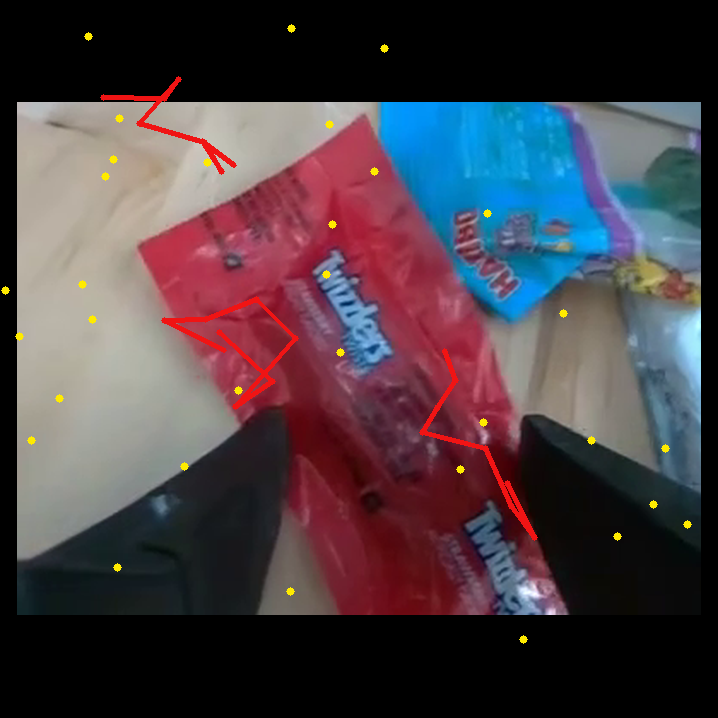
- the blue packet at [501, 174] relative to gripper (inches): 1 right, 2 up, 1 forward
